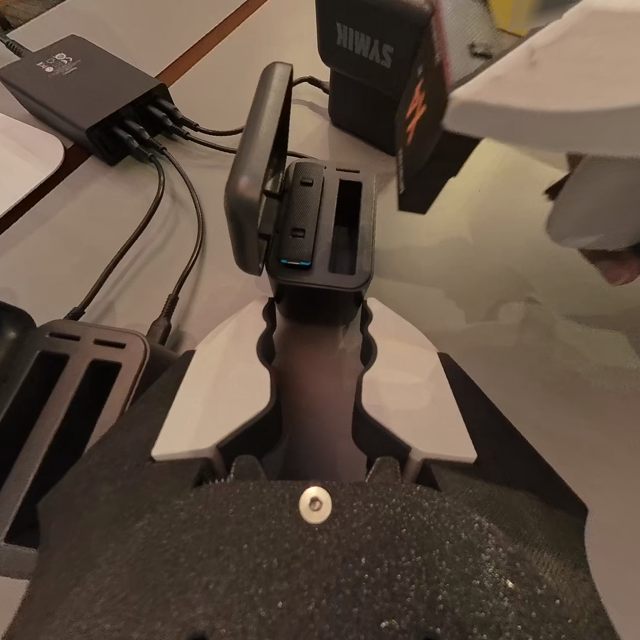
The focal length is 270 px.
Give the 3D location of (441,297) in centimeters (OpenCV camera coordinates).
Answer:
(7.7, -1.4, 17.0)

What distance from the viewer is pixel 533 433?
0.142m

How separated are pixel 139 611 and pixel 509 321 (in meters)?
0.195

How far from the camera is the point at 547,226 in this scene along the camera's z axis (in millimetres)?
81

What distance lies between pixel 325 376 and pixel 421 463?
0.090m

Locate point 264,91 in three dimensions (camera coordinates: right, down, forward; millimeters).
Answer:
(-20, -81, 95)

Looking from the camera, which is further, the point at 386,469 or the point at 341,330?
the point at 341,330

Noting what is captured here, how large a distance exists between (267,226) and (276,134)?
3.4 centimetres

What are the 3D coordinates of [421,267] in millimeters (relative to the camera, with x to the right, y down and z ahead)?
(67, -35, 178)

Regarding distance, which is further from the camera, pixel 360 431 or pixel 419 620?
pixel 360 431

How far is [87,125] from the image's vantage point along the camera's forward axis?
0.176 meters

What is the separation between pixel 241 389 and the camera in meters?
0.076

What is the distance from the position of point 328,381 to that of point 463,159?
11.4 centimetres

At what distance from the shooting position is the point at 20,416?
0.312 feet

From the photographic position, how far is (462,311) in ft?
0.549

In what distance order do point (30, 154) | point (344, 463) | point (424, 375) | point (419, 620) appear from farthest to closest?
point (30, 154) → point (344, 463) → point (424, 375) → point (419, 620)

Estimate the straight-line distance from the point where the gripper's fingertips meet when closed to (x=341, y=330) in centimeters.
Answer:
2.6

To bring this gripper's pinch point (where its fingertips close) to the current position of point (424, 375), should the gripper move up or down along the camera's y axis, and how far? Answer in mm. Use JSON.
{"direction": "down", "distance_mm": 27}

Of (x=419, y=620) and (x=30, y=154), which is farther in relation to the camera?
(x=30, y=154)

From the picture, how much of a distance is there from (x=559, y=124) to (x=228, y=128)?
0.791 ft

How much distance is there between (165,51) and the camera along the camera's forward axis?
0.833 feet

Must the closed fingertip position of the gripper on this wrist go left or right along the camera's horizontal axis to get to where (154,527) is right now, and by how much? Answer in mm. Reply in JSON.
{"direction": "left", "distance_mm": 27}

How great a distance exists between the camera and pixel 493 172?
212mm

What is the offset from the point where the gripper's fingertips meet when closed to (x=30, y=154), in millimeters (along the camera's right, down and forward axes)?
(-209, -111, 52)

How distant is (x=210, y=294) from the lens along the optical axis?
0.165 metres

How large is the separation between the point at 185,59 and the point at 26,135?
15.0 cm

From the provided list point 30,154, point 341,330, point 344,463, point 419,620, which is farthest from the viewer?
point 30,154
